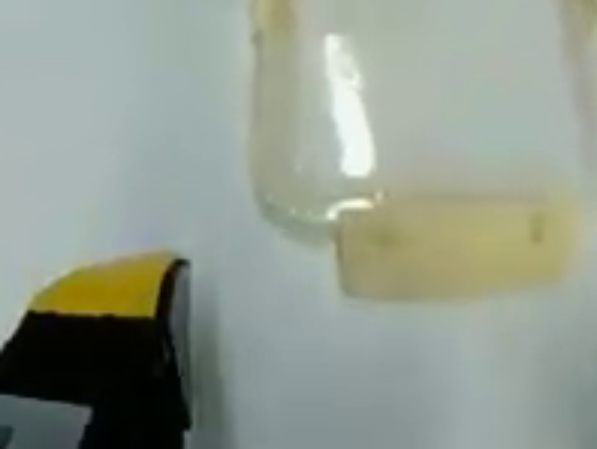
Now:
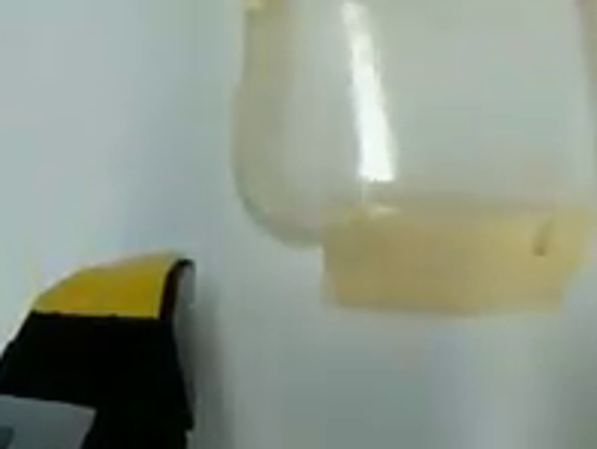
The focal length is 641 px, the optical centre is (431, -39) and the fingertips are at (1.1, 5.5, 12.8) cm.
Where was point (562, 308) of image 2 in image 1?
[560, 289]
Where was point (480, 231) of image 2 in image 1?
[481, 224]
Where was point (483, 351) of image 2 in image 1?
[488, 332]
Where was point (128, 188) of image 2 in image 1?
[129, 199]
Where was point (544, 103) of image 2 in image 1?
[530, 108]
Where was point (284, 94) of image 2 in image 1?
[296, 108]
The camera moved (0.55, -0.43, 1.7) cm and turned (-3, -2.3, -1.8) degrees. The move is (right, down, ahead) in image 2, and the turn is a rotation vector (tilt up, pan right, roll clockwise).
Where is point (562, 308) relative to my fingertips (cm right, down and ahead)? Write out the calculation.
Same point in image 1: (560, 289)
Lens distortion: large, but it has little effect on this depth
With the camera's turn undone = (560, 289) rotated by (3, 2.3, 1.8) degrees = (574, 254)
Parallax in y = 254 - 308 = -54 px
Pixels from centre = 254 - (-39) = 293 px
Depth = (focal length × move down - pixels from centre × move ahead) / parallax = (641 × (-0.43) - 293 × 1.7) / (-54) = (-275.63 - 498.1) / (-54) = -773.73 / (-54) = 14.3 cm
Right of the camera ≈ 3.3 cm
Down from the camera ≈ 8.8 cm
Offset = (right, down, depth) - fingertips = (3.3, 8.8, 14.3) - (1.1, 5.5, 12.8) = (2.2, 3.3, 1.5) cm
Between the fingers? no
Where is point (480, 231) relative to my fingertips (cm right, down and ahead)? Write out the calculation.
Same point in image 1: (481, 224)
Lens distortion: large, but it has little effect on this depth
With the camera's turn undone = (481, 224) rotated by (3, 2.3, 1.8) degrees = (498, 188)
Parallax in y = 188 - 231 = -43 px
Pixels from centre = 188 - (-39) = 227 px
Depth = (focal length × move down - pixels from centre × move ahead) / parallax = (641 × (-0.43) - 227 × 1.7) / (-43) = (-275.63 - 385.9) / (-43) = -661.53 / (-43) = 15.4 cm
Right of the camera ≈ 1.3 cm
Down from the camera ≈ 6.9 cm
Offset = (right, down, depth) - fingertips = (1.3, 6.9, 15.4) - (1.1, 5.5, 12.8) = (0.2, 1.4, 2.6) cm
Between the fingers? no
